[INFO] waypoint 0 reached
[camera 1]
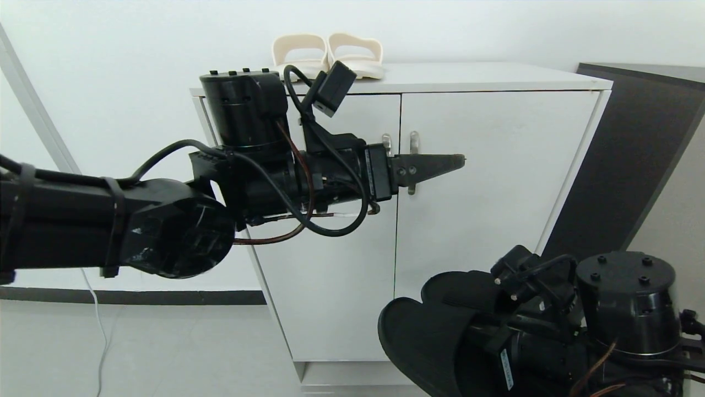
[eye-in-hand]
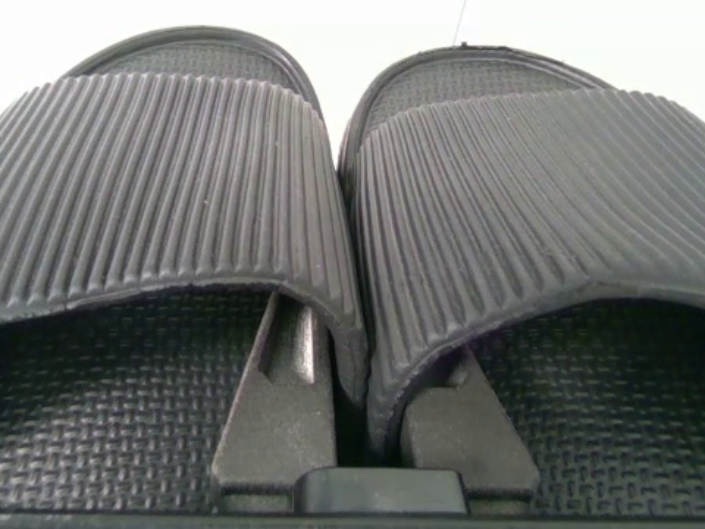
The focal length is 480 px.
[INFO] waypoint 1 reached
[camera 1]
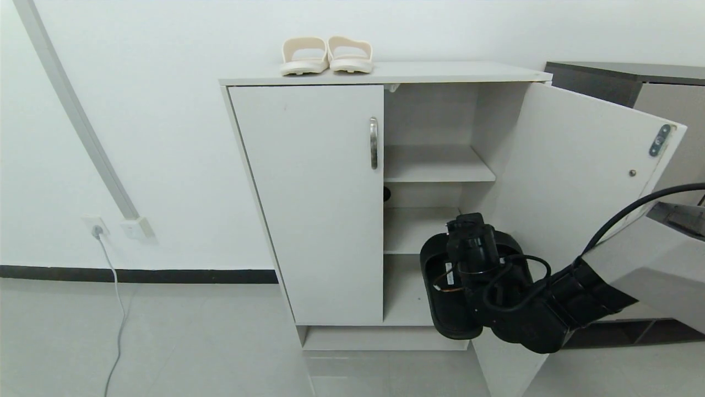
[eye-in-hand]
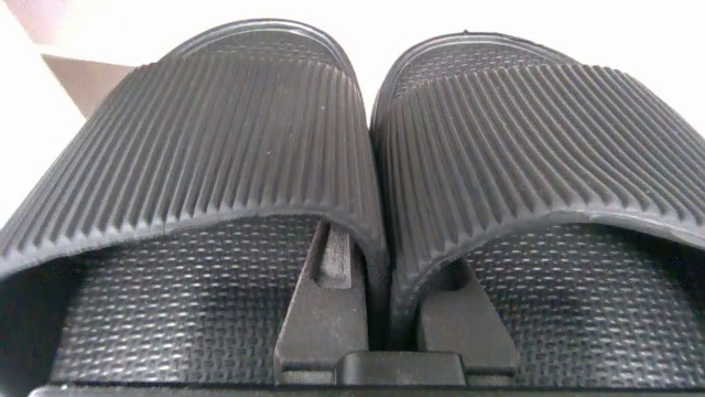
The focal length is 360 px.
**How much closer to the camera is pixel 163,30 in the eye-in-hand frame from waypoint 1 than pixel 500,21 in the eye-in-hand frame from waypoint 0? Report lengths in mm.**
93 mm.

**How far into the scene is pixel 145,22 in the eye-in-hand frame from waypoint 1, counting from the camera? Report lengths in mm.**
Roughly 348 mm.

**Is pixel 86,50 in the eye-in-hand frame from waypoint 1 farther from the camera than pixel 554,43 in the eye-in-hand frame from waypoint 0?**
No.

